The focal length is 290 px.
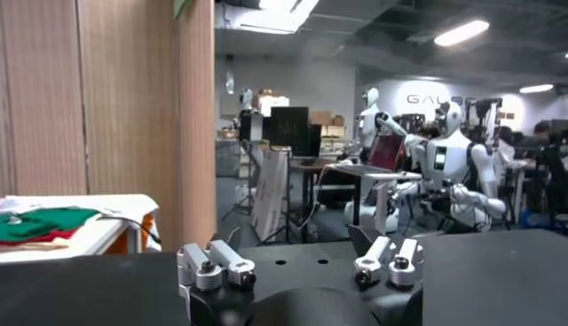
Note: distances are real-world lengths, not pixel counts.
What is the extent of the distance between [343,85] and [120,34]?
19.052 ft

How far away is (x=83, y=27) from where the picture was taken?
4.757 feet

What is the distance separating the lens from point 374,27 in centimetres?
645.8

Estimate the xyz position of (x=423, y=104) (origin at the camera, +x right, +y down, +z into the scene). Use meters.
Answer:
(3.149, -1.334, 6.559)

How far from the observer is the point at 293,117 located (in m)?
2.293

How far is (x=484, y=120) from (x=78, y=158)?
283.1cm

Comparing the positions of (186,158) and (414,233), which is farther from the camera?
(414,233)

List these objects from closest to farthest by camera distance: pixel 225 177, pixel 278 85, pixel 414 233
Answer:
pixel 414 233
pixel 225 177
pixel 278 85

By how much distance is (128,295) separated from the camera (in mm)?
445

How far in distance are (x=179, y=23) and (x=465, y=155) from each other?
192.0cm

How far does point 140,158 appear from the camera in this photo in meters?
1.703

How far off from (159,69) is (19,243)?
1.347 m

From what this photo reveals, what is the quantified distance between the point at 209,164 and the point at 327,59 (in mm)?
5916

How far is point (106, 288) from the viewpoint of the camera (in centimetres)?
46.2

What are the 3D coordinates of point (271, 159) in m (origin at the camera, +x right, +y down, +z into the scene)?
(-0.125, -0.046, 2.727)

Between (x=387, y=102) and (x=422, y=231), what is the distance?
424.4 centimetres

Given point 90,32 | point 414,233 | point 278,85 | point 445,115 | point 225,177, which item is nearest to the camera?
point 90,32

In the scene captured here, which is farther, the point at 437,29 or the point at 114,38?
the point at 437,29

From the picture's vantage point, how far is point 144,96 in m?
1.675

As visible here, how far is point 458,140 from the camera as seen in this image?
1.865 meters

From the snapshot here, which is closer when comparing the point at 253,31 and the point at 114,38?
the point at 114,38

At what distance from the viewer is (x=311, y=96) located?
6873 mm

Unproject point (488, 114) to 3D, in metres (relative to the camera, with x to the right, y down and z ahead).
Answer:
(1.630, -0.394, 2.307)
